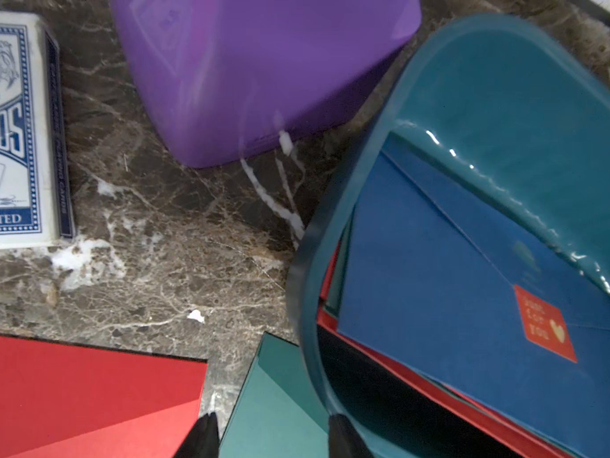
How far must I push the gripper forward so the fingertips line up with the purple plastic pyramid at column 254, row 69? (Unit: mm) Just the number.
43
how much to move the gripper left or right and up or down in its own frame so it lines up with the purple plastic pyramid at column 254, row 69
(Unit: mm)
left 4; up 95
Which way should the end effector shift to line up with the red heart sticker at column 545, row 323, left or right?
right
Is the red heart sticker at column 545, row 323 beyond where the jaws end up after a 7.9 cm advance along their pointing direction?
Nope.
